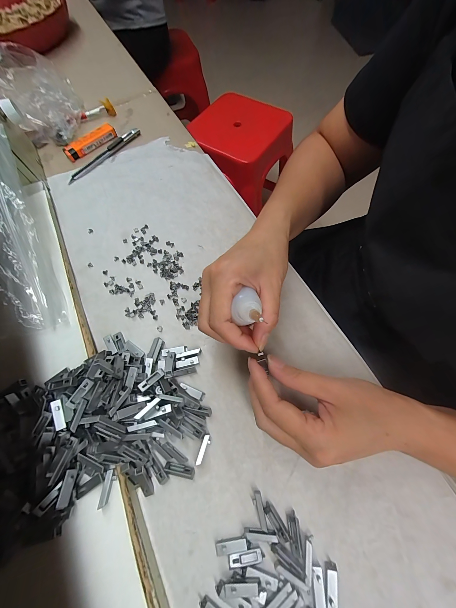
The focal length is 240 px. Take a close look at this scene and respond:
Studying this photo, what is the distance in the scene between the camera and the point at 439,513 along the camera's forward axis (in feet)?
0.593

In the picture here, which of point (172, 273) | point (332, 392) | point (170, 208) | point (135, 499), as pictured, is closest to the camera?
point (332, 392)

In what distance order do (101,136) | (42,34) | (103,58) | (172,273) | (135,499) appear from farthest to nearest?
1. (103,58)
2. (42,34)
3. (101,136)
4. (172,273)
5. (135,499)

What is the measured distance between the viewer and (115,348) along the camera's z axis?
237mm

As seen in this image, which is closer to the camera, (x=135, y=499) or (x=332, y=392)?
(x=332, y=392)

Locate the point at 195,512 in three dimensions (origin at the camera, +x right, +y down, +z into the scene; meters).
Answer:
(-0.026, 0.165, 0.189)

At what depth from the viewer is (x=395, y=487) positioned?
18.7 centimetres

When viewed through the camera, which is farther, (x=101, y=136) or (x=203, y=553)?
(x=101, y=136)

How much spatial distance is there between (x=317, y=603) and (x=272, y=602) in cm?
3.1

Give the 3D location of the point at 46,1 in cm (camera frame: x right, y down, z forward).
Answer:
(-38.9, -64.8, 51.2)

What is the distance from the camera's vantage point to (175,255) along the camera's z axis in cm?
28.2

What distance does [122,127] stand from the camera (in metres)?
0.383

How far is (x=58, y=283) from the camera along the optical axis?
0.250 metres

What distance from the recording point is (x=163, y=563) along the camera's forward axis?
179 millimetres

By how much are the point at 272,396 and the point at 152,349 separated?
12.6cm

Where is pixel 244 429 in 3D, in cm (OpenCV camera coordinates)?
(1.5, 11.0, 21.1)

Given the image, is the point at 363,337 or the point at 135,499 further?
the point at 363,337

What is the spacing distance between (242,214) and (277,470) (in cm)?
27.1

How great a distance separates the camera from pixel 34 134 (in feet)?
1.175

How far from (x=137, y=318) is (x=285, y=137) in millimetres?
808

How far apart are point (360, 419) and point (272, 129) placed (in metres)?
0.843

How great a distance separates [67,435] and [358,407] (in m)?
0.215

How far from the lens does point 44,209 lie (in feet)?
0.983
